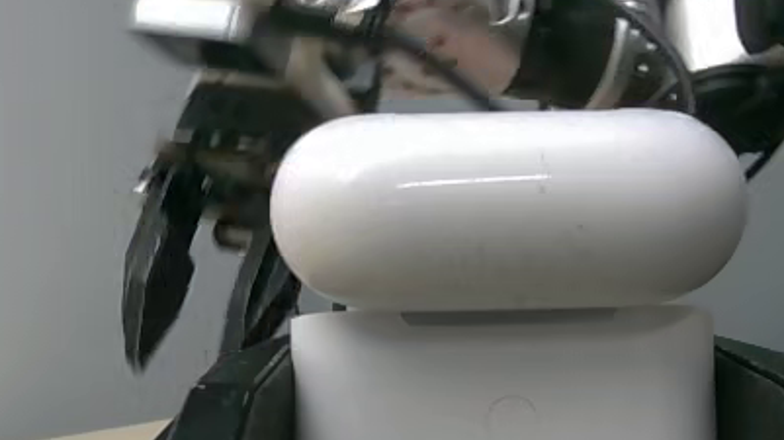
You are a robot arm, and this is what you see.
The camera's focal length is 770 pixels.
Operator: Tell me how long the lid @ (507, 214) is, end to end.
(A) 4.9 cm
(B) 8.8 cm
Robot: A
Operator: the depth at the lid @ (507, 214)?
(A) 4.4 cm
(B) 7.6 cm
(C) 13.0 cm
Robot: B
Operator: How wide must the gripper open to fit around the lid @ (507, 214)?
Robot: 2.0 cm
